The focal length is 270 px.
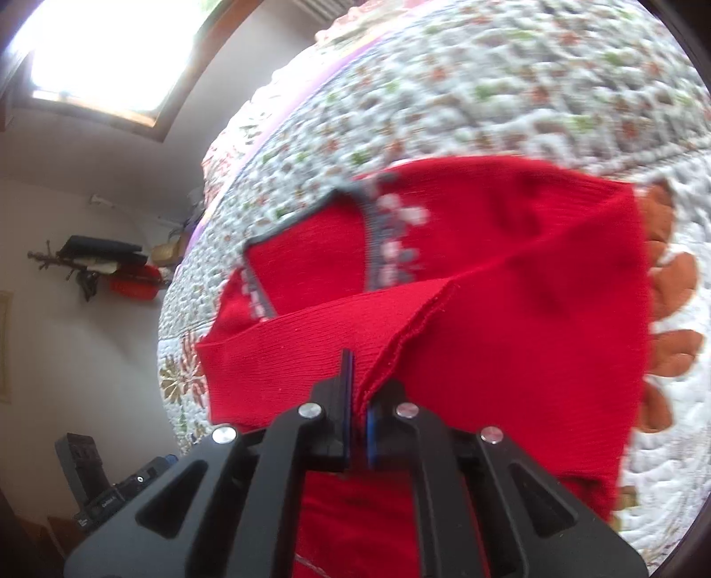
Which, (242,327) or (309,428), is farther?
(242,327)

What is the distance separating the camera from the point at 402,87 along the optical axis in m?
0.141

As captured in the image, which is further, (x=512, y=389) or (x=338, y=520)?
(x=338, y=520)

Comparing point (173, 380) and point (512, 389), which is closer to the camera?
point (512, 389)

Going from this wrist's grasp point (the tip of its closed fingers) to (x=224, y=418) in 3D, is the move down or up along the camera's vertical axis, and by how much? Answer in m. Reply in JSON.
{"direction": "down", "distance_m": 0.101}

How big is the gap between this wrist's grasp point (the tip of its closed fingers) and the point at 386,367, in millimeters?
32

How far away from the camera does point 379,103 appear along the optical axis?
0.510 feet

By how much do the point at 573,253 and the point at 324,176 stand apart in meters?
0.180

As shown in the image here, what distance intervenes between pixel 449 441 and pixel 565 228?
117 millimetres

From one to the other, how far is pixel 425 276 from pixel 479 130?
0.305ft

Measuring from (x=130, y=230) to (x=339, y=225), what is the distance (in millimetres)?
2736

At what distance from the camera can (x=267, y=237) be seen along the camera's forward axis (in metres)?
0.251

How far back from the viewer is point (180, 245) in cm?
216.7

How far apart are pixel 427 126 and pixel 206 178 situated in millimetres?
1403

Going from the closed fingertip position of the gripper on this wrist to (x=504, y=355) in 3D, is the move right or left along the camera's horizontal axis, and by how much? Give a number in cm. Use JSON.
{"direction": "right", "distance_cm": 7.2}

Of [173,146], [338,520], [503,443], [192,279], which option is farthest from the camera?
[173,146]

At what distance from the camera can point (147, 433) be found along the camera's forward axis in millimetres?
1528

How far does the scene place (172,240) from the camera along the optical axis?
2248 millimetres

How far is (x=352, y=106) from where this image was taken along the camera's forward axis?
0.172 meters

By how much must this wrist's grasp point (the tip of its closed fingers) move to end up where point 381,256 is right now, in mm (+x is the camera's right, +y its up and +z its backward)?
(14, 59, -43)

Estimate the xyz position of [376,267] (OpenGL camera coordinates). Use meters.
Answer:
(0.012, 0.016, -0.176)

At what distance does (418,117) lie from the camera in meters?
0.140

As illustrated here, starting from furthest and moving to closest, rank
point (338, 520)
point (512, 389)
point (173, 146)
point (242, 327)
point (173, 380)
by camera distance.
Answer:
point (173, 146), point (173, 380), point (242, 327), point (338, 520), point (512, 389)

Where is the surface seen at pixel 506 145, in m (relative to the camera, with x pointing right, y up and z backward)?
(0.084, 0.082, -0.120)

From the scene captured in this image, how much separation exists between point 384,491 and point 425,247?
18.0cm

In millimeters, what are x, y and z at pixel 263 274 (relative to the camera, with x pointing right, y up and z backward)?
(-94, 17, -264)

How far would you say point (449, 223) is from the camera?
0.466 feet
